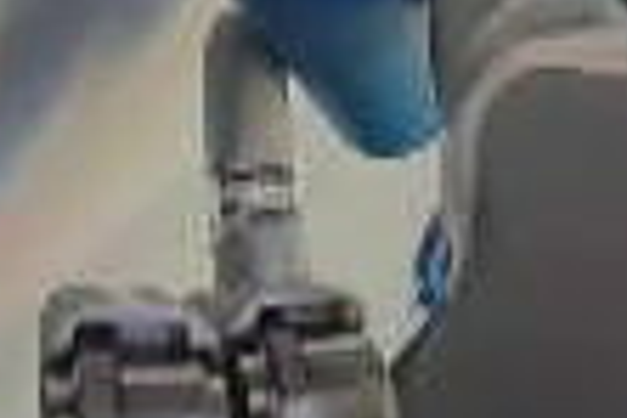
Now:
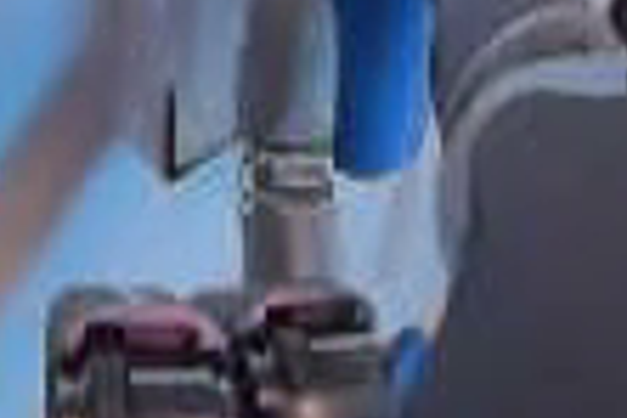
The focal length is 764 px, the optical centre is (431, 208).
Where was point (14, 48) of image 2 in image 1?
out of view
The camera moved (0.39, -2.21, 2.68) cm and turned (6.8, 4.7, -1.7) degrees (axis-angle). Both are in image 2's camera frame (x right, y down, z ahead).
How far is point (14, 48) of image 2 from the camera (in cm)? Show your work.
Match in image 1: out of view, so can't triangulate
Estimated depth: about 10.8 cm
